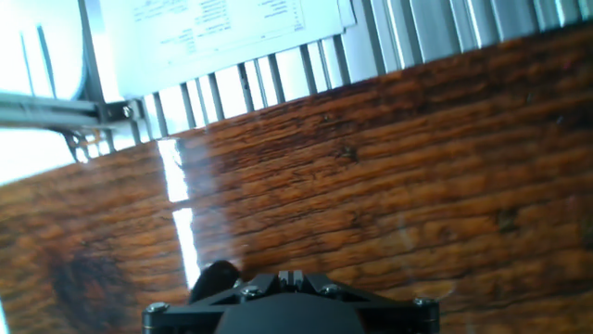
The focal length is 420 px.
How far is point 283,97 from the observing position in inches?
19.28

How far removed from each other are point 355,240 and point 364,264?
0.028 metres

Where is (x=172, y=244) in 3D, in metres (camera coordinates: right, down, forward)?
(-0.159, 0.102, 0.529)

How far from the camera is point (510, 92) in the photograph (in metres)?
0.429

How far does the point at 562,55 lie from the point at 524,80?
0.042 meters

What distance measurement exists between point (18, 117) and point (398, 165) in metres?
0.381

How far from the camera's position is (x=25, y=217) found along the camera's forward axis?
58.2 cm

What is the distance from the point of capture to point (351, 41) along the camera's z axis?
46.8 cm

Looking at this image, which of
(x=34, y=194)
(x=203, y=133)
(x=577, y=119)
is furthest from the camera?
(x=34, y=194)

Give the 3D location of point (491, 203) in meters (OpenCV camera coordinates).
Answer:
(0.199, 0.042, 0.435)

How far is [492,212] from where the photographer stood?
1.427ft

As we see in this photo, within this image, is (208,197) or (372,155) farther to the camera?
(208,197)

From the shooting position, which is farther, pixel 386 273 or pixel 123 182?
pixel 123 182

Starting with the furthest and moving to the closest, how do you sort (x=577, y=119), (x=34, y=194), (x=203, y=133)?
(x=34, y=194), (x=203, y=133), (x=577, y=119)

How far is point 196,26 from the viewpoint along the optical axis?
510 mm

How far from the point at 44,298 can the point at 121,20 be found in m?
0.391

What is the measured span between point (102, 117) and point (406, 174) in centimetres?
36.4

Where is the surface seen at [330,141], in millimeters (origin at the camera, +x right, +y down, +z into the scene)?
(35, -25, 475)

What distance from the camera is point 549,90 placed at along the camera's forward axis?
1.379ft

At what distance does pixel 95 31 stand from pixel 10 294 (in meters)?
0.390

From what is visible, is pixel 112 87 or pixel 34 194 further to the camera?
pixel 34 194

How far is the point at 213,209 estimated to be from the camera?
513 mm

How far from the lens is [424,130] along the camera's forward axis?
0.450 meters
